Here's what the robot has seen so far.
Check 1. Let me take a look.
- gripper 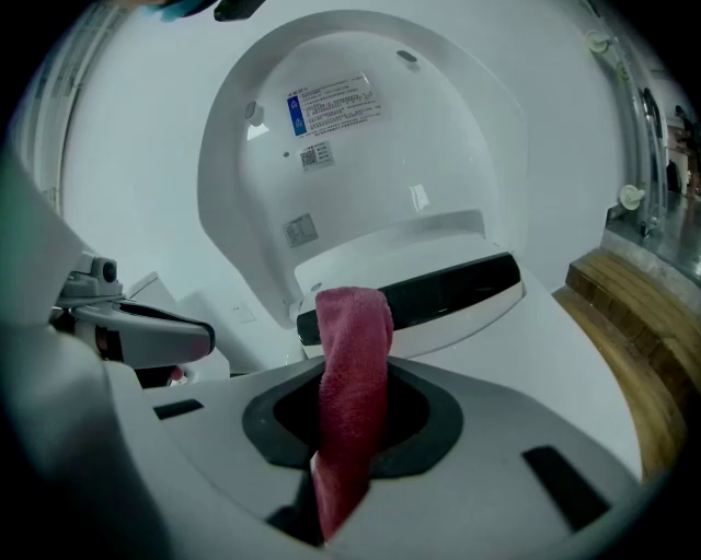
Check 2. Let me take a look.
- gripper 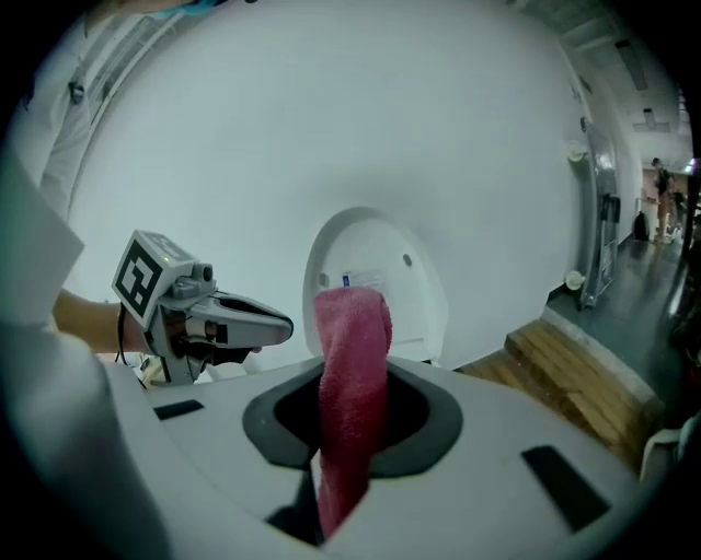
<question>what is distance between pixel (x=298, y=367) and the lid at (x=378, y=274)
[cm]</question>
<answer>44.1</answer>
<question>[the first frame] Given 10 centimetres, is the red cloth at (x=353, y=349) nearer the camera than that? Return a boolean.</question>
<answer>true</answer>
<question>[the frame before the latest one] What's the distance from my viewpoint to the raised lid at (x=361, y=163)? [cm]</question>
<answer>20.4</answer>
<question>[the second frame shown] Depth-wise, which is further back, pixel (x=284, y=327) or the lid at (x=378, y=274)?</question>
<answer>lid at (x=378, y=274)</answer>
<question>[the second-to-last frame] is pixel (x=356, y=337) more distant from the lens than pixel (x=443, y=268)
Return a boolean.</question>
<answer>false</answer>
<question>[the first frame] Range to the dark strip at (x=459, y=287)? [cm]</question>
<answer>16.8</answer>
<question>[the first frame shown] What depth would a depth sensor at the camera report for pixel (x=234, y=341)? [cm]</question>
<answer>59.6</answer>
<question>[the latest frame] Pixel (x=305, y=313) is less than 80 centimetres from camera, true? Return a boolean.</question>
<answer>true</answer>
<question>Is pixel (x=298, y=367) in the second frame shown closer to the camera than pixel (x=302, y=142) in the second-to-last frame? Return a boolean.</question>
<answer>true</answer>
